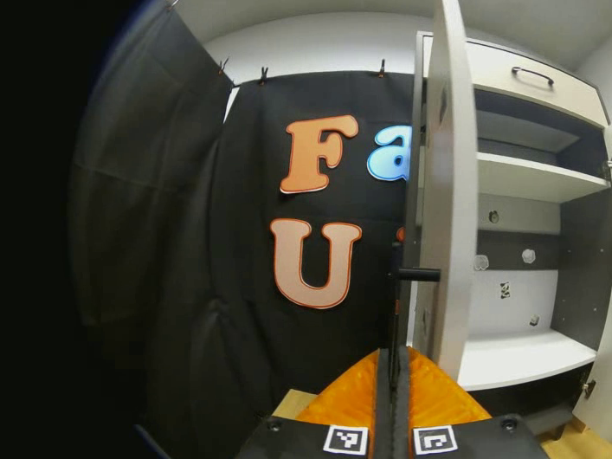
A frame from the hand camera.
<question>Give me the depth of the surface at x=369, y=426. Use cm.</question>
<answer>The depth is 6.4 cm.</answer>
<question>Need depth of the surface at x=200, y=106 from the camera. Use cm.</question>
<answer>The depth is 110.0 cm.</answer>
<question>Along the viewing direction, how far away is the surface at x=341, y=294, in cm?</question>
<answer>Looks like 92.5 cm.</answer>
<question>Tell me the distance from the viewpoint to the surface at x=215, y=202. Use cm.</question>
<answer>Depth: 115.6 cm.</answer>
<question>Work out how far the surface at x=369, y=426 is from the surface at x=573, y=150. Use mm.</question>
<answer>Estimated: 861 mm.</answer>
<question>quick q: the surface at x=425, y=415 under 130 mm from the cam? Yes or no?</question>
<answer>Yes.</answer>
